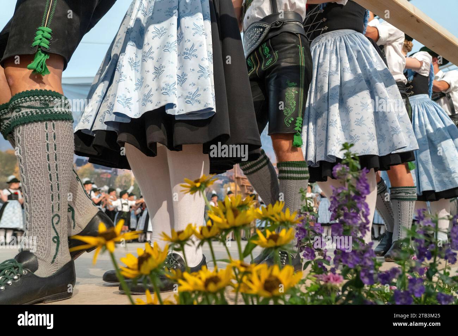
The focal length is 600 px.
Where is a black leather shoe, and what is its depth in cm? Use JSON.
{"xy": [164, 280], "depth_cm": 139.7}
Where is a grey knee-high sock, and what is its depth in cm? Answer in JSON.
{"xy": [45, 172], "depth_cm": 136.1}
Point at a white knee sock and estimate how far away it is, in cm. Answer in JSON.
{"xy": [188, 202], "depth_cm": 148.0}
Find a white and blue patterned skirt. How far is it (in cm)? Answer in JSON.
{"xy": [353, 107], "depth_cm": 207.6}
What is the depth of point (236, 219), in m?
0.86
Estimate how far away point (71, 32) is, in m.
1.45
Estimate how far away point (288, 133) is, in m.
1.80
